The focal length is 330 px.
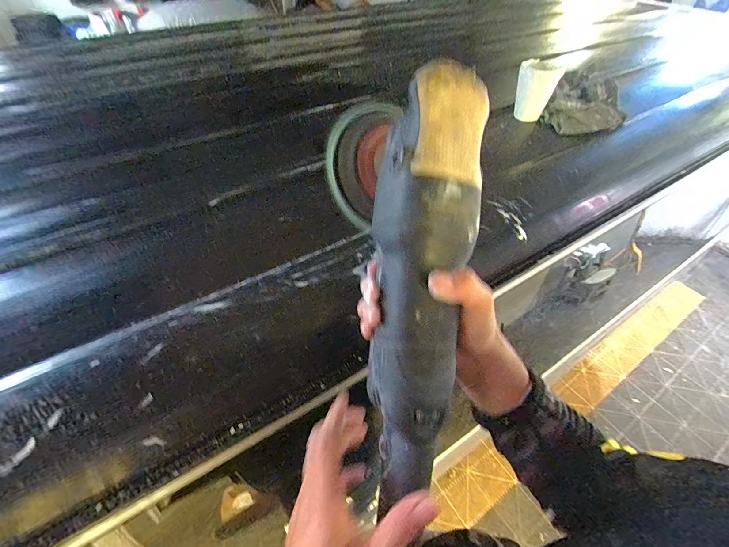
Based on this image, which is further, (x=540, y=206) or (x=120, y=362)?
(x=540, y=206)

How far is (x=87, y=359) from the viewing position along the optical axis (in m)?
0.31

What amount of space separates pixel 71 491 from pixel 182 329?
15.8 cm

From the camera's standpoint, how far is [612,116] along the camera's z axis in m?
0.67

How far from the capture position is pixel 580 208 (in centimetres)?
92.3

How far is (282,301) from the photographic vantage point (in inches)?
14.84

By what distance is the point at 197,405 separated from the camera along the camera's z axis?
0.33 metres

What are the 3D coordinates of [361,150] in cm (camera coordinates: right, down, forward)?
(-0.3, -12.3, 32.5)

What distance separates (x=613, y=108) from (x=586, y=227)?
1.301ft

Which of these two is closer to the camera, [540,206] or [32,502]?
[32,502]

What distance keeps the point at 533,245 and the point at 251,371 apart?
3.597 feet

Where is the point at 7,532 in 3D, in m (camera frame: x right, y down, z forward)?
(-0.296, 0.214, 0.269)

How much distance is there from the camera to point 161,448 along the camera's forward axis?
305mm

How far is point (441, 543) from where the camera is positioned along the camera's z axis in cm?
47.1

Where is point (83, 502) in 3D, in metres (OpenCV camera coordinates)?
(-0.249, 0.202, 0.288)

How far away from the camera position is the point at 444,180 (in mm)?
247

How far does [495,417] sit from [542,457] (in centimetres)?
5.8

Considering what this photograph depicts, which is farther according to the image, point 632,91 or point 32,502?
point 632,91

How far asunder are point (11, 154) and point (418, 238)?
8.777 ft

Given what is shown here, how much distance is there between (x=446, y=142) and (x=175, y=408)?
0.35m

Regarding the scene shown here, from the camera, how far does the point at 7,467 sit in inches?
10.61
